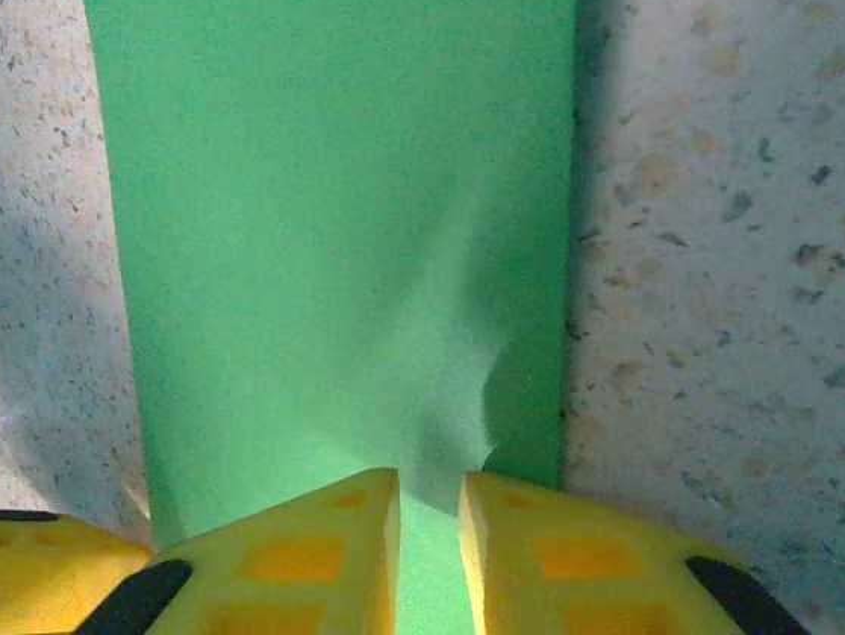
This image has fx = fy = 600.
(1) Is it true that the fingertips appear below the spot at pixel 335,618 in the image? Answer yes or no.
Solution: No.
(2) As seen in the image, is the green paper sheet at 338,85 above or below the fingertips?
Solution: In the image, the green paper sheet at 338,85 is above the fingertips.
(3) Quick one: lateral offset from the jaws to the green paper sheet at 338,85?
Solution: My estimate is 1.4 cm left.
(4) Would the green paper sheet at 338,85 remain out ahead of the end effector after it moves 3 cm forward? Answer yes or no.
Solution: no
